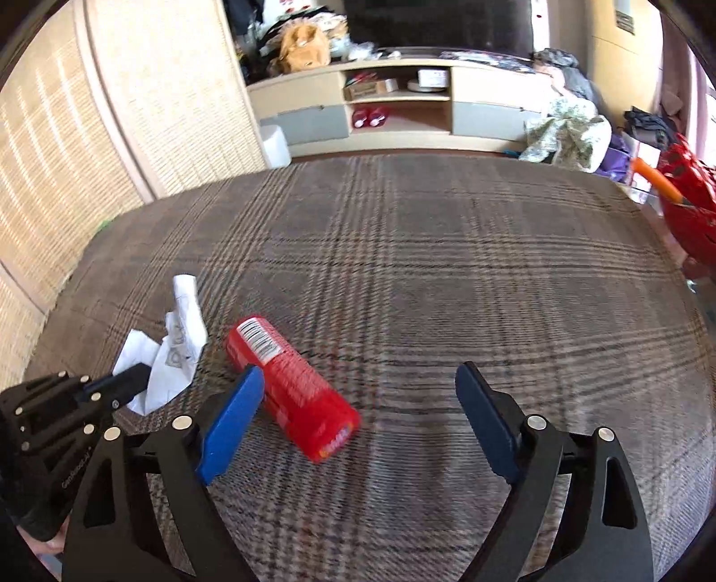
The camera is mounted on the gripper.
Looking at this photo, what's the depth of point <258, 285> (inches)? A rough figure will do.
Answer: Around 8 in
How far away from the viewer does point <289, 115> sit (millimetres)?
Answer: Around 1126 mm
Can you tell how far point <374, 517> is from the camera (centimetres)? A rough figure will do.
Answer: Around 10 cm
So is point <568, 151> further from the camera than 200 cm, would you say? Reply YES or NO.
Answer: NO
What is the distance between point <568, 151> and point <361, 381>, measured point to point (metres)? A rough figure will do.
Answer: Around 1.40 m
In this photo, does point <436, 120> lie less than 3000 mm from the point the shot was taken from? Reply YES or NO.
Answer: YES
